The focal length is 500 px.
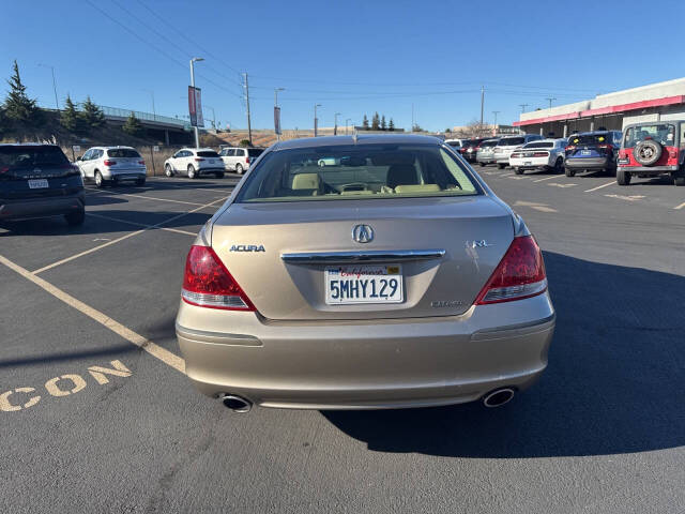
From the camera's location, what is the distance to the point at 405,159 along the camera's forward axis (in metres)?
3.59

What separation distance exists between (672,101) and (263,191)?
133 ft

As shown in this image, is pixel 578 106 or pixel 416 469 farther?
pixel 578 106

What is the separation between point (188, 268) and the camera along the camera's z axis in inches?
96.8

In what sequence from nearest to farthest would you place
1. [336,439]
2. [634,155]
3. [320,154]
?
[336,439]
[320,154]
[634,155]

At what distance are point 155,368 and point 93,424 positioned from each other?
739mm

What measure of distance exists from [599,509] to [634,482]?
29cm

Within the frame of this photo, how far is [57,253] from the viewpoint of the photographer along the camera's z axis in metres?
7.92

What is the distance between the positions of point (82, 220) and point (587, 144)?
61.5 feet

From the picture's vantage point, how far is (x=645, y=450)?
8.54 feet

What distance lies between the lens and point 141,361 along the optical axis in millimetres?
3797

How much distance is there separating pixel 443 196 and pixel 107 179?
21.3 m

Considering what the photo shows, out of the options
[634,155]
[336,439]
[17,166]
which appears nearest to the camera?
[336,439]

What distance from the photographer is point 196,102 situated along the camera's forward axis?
3788 cm

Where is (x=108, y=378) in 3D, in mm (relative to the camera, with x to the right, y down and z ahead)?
(-1645, 854, 3533)

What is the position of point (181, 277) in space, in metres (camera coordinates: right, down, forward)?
(-1.98, 0.26, 6.19)

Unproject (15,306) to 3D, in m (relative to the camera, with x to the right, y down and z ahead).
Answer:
(-3.38, 0.51, 5.19)

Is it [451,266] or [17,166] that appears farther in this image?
[17,166]

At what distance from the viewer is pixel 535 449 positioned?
264 cm

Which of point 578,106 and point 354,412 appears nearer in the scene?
point 354,412

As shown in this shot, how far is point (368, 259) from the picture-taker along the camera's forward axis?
2.21 m

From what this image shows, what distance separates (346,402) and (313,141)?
7.25 ft

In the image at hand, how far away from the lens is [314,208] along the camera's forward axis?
8.33 ft
